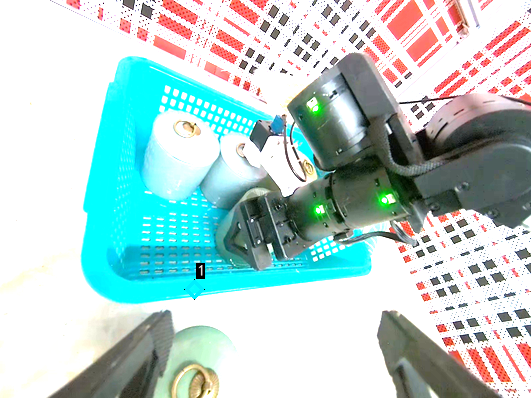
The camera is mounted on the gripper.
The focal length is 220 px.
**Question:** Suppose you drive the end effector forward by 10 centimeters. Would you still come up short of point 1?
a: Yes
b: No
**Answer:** b: No

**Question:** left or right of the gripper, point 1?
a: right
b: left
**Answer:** b: left

